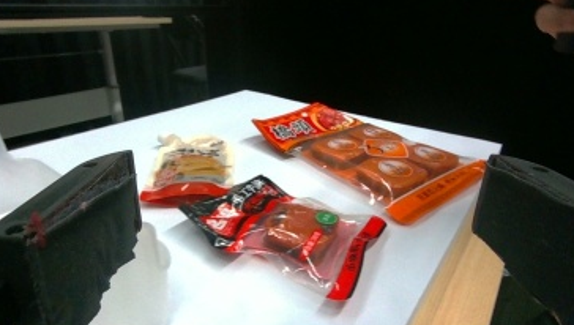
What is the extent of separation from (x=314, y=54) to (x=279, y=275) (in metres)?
1.234

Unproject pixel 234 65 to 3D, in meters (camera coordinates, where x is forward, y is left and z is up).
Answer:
(1.592, 0.250, 0.457)

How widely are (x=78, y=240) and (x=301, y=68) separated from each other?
4.701ft

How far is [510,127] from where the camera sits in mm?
940

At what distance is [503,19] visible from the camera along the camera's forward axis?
900mm

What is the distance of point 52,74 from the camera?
5.524 feet

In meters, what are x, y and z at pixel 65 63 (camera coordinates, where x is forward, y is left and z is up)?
(1.706, 1.147, 0.510)

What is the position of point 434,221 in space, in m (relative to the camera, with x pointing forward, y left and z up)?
(0.327, -0.138, -0.055)

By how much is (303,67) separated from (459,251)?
3.980 feet

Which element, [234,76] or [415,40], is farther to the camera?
[234,76]

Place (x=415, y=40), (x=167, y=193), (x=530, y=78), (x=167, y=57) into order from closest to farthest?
(x=167, y=193)
(x=530, y=78)
(x=415, y=40)
(x=167, y=57)

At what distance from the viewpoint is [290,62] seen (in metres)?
1.459

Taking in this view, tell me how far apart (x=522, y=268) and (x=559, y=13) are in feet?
0.964

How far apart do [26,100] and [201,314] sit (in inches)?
76.89

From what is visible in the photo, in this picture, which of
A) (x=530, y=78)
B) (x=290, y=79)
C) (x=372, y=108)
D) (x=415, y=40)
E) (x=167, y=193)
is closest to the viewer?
(x=167, y=193)

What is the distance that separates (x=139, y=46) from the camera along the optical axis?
224.5 cm

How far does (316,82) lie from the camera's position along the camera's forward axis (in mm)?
1405

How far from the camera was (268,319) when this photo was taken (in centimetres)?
21.9

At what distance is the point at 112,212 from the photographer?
0.075m

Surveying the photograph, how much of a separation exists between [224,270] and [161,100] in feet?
8.122

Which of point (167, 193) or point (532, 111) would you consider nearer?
point (167, 193)

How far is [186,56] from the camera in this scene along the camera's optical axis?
252.5cm

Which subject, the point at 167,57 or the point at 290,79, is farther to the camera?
the point at 167,57
